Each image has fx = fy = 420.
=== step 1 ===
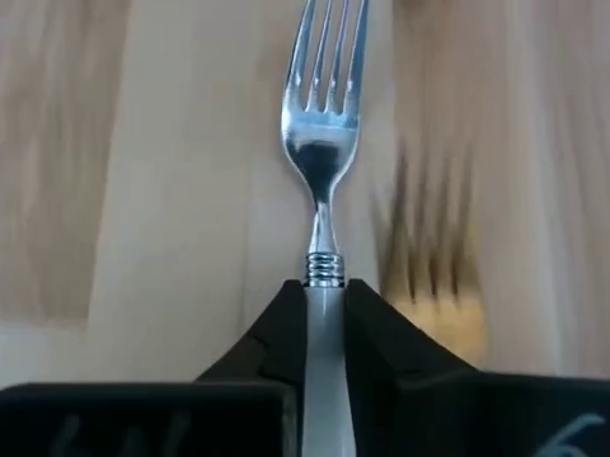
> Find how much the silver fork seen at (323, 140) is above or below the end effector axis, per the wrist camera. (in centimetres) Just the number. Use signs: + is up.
3.6
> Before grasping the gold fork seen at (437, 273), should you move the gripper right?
Yes.
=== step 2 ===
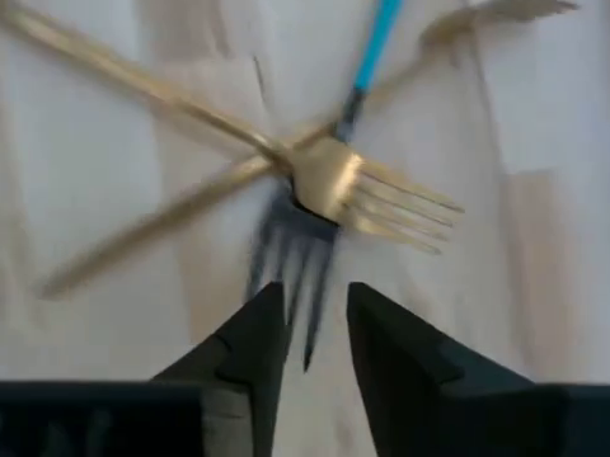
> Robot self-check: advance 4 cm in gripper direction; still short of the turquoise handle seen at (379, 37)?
Yes.
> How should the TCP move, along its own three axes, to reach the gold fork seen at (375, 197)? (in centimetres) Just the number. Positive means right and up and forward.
(2.7, 1.1, 5.7)
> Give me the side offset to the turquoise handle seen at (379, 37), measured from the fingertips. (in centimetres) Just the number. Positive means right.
2.9
